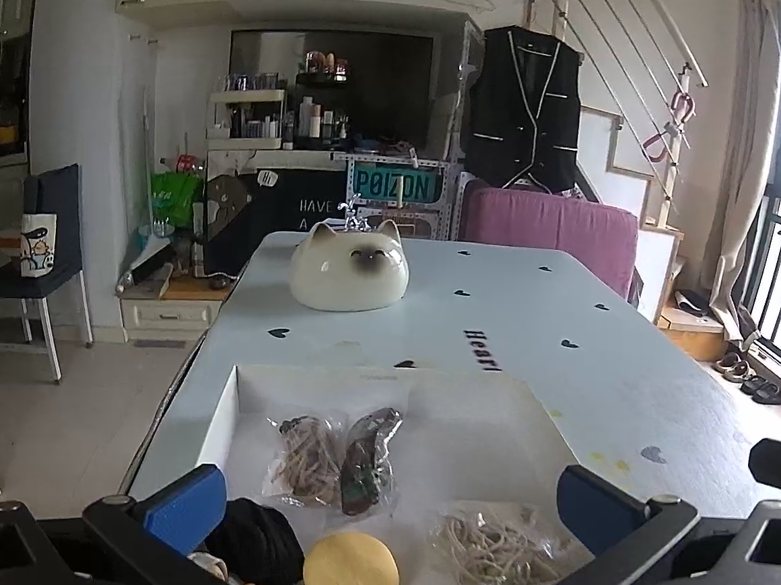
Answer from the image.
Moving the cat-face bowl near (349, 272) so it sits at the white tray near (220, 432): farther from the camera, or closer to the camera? closer
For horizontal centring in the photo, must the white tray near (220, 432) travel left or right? right
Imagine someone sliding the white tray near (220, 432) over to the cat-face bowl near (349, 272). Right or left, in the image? right
